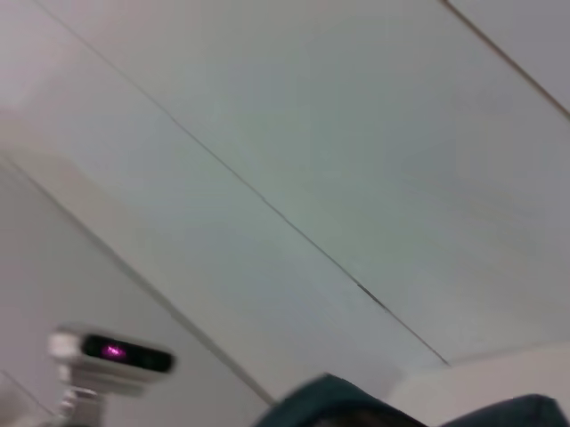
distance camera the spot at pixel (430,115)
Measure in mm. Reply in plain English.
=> The z-distance from the camera to the spot at pixel (430,115) is 444 millimeters.
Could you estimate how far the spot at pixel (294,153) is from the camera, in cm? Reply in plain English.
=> The distance from the camera to the spot at pixel (294,153) is 58.4 centimeters.
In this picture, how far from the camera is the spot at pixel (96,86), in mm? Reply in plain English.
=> From the viewpoint of this photo, the spot at pixel (96,86) is 748 millimeters away.
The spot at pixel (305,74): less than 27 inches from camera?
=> Yes.
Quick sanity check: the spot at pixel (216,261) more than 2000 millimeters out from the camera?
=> No.
